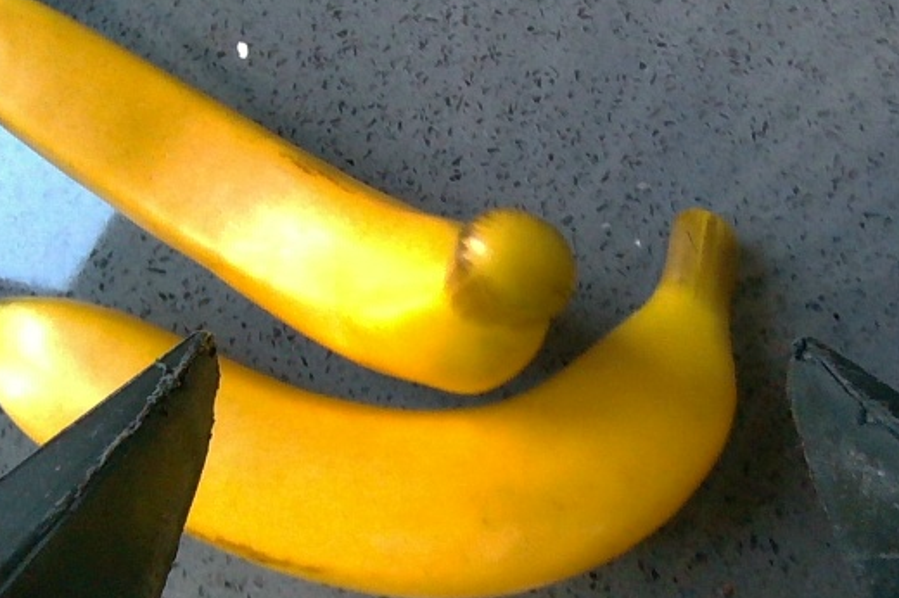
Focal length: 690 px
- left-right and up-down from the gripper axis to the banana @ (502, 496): right 3 mm, down 49 mm
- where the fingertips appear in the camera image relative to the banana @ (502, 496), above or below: above
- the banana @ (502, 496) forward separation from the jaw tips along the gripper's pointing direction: 12 mm
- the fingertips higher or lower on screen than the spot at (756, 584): higher
